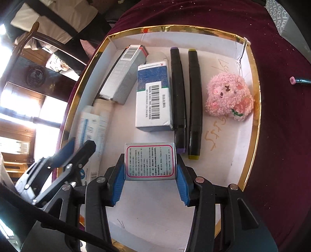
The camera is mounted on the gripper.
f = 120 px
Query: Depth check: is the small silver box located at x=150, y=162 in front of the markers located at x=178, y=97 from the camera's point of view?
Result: yes
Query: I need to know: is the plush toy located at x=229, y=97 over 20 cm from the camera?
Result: no
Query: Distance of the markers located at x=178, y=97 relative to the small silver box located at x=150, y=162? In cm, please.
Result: 7.8 cm
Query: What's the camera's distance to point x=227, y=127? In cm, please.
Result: 11.8 cm
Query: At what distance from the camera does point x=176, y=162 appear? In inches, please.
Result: 4.0 in
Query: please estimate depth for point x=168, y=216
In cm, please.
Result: 11.9 cm
